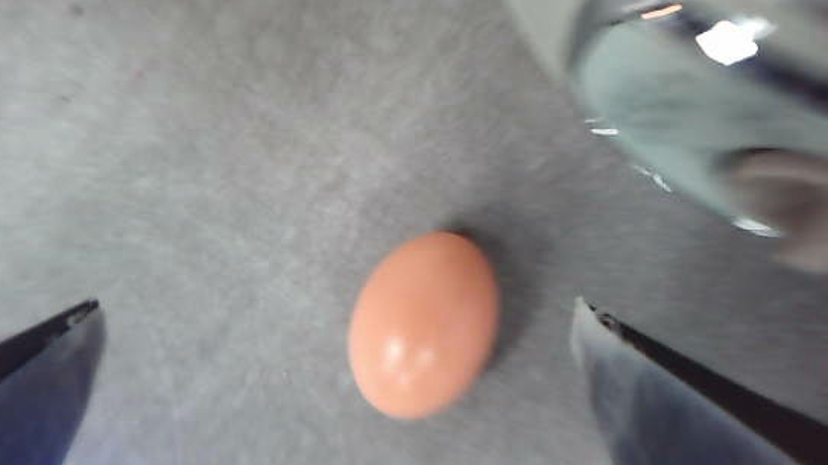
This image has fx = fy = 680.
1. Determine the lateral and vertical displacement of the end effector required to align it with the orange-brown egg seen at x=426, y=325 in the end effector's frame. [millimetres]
right: 22, down: 40
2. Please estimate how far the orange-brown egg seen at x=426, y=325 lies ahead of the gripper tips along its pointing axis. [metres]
0.060
